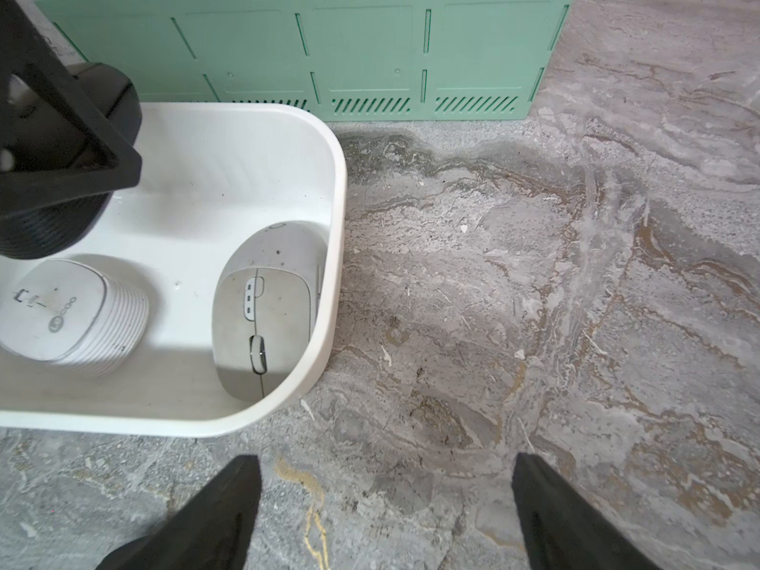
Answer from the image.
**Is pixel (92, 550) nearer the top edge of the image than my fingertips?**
no

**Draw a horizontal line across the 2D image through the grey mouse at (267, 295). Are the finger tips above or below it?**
below

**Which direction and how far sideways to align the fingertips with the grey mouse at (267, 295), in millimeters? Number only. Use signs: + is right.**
-71

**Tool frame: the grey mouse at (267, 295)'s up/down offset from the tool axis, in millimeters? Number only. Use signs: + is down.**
-6

